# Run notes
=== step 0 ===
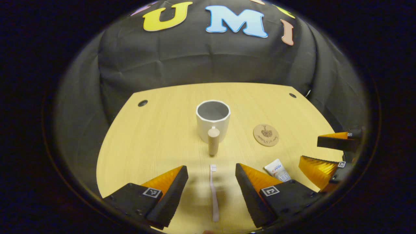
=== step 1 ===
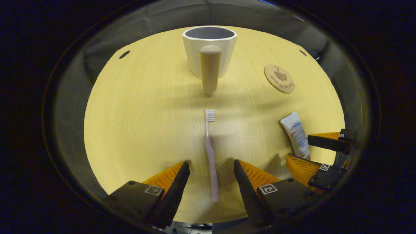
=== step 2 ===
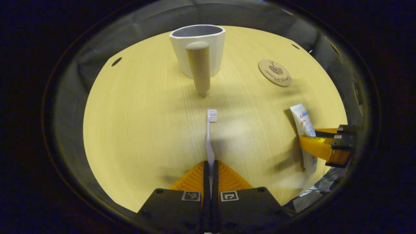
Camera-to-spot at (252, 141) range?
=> 159 mm
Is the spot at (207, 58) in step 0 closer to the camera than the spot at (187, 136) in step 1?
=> no
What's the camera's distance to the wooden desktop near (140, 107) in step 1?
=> 181 mm
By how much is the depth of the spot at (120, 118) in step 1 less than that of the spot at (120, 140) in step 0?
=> 117 mm
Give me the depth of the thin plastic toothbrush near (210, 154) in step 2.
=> 144 mm
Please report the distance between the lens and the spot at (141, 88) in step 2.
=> 186 mm
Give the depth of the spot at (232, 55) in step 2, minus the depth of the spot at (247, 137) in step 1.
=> 41 mm
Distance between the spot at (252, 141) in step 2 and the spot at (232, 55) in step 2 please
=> 234 mm
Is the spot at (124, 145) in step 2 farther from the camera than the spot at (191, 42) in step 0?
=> no
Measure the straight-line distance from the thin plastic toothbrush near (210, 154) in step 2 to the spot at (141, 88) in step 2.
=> 207 mm
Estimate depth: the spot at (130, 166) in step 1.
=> 152 mm
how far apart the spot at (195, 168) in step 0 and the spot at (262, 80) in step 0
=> 717 mm
